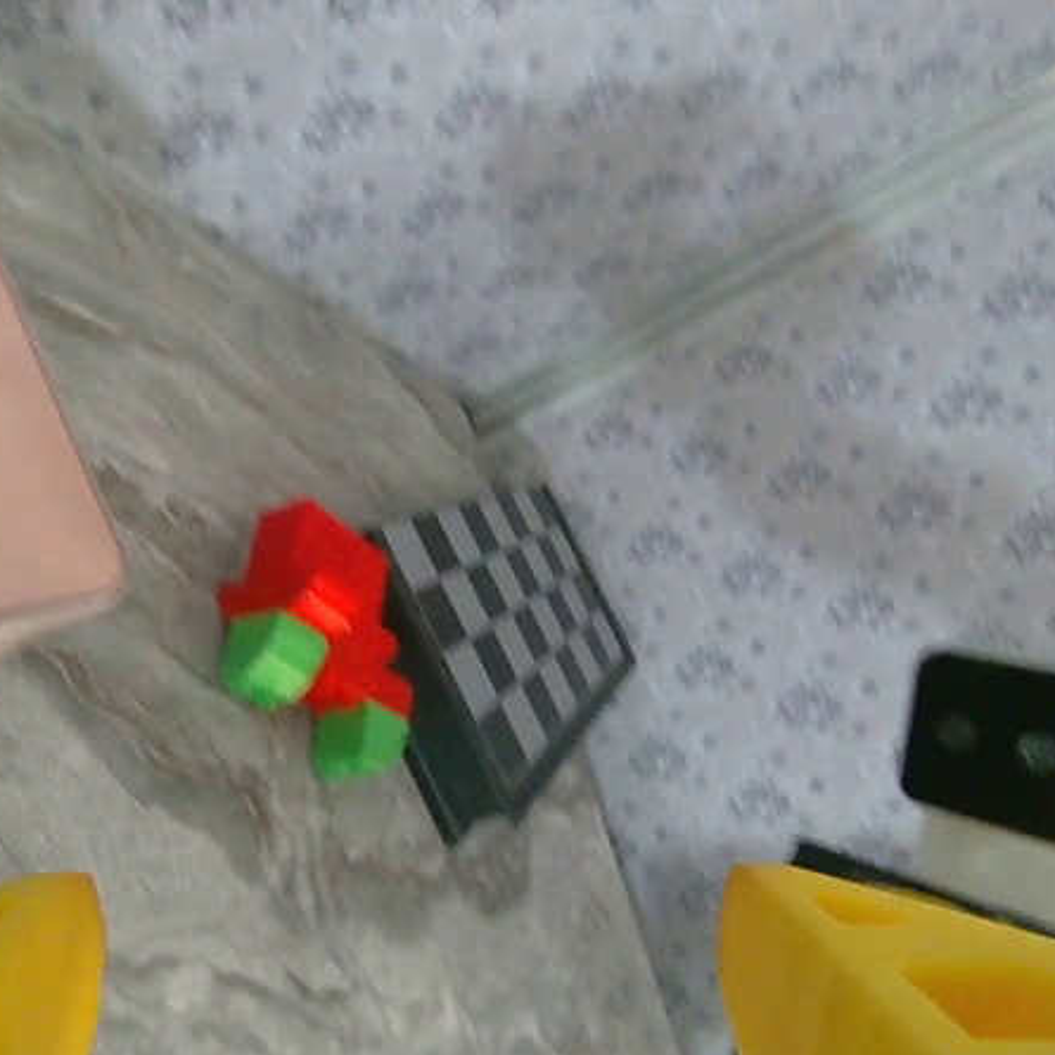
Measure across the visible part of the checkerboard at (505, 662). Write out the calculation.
True size ≈ 18.6 cm
Edge pixels: (457, 507), (543, 780)
Apparent size = √((543 − 457)² + (780 − 507)²) = 286 px
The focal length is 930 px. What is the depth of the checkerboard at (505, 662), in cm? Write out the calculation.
Distance = focal length × true size ÷ apparent size = 930 × 18.6 ÷ 286 = 60.5 cm
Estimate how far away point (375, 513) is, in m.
0.613
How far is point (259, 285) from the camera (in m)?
0.611
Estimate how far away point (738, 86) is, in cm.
63.1
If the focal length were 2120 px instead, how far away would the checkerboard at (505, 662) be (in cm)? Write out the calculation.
Distance = focal length × true size ÷ apparent size = 2120 × 18.6 ÷ 286 = 137.9 cm
